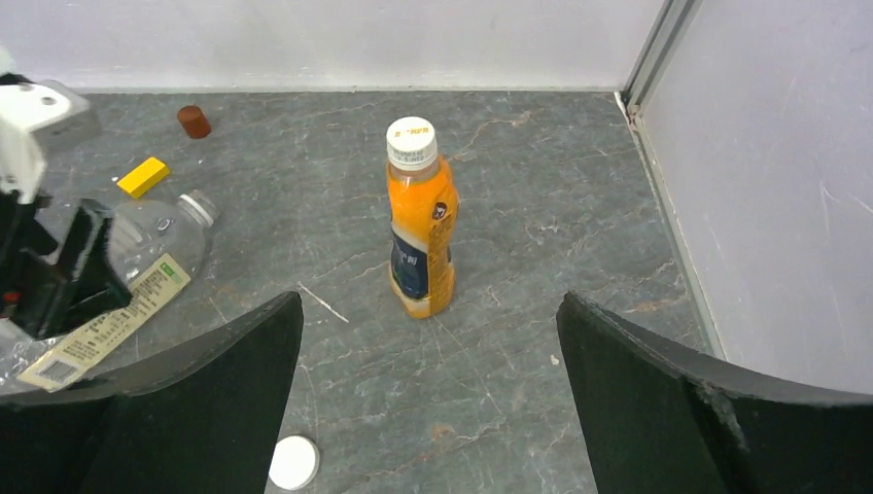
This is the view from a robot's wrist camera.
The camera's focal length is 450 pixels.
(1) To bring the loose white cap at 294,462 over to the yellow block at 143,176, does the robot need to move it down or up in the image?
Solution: up
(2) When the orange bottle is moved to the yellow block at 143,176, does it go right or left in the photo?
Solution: left
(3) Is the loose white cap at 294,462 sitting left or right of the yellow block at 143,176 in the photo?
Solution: right
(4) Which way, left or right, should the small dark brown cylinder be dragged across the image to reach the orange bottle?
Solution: right
